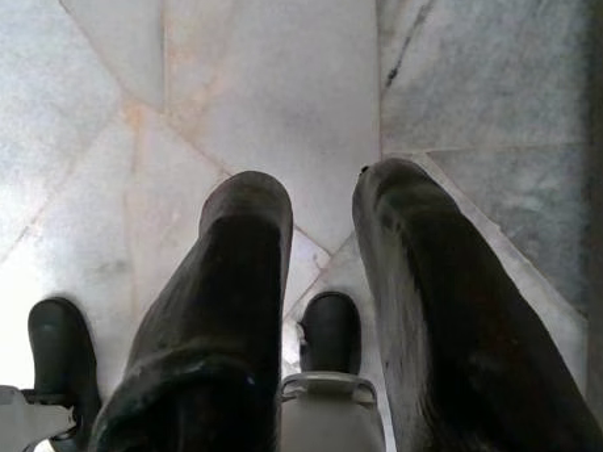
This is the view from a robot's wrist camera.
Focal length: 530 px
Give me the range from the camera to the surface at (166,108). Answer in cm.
65.0 centimetres
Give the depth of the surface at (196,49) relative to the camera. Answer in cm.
64.5 centimetres
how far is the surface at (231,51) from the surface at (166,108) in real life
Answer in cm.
10.5 centimetres
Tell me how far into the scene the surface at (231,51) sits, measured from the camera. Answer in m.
0.643 metres
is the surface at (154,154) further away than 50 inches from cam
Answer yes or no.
no
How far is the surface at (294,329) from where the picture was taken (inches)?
25.9 inches
